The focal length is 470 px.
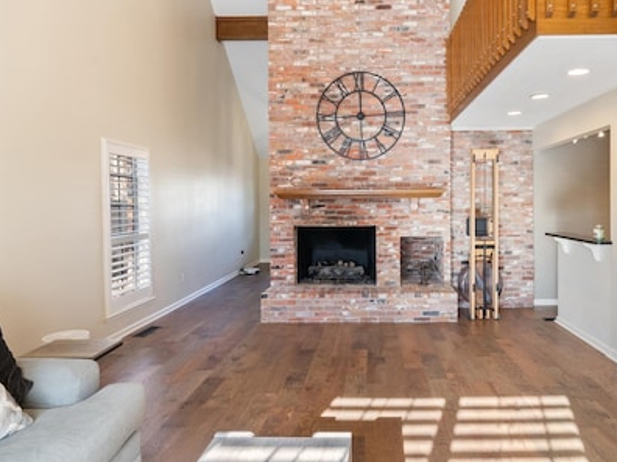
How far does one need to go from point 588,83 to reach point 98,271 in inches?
180

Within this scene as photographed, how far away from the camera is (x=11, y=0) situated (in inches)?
133

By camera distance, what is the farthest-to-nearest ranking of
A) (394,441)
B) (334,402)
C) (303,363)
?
(303,363) → (334,402) → (394,441)

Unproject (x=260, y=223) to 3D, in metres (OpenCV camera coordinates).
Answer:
(-1.03, -0.20, 10.99)

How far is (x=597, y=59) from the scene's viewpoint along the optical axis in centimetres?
283

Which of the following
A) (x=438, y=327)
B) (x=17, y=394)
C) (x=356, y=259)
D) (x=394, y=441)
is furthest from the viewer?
(x=356, y=259)

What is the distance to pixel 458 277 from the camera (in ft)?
19.0

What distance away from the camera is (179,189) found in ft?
20.9

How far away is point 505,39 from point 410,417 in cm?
254

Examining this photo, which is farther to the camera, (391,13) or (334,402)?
(391,13)

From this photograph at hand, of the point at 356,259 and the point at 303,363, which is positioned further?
the point at 356,259

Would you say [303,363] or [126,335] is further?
[126,335]

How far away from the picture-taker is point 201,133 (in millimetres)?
7021

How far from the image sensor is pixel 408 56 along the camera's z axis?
5524 mm

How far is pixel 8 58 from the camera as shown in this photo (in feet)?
11.1

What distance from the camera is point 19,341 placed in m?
3.60

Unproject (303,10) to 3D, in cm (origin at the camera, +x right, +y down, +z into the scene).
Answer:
(-5, -271, 563)

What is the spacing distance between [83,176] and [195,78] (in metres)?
2.94

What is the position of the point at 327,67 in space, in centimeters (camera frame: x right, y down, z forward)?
(26, -202, 566)

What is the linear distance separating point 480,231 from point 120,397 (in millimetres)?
4468

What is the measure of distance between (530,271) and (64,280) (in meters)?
5.08

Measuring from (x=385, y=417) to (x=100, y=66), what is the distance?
3867mm

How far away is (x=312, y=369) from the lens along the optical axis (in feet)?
12.8
